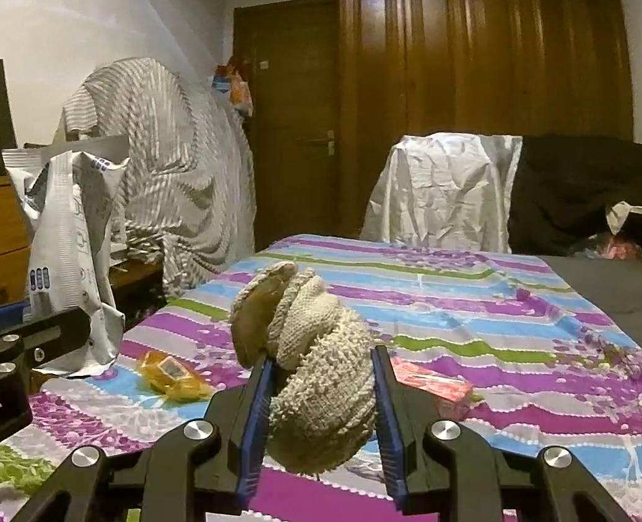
camera depth of pixel 275,78 - 8.6 feet
balled-up beige knitted cloth pixel - 317,363
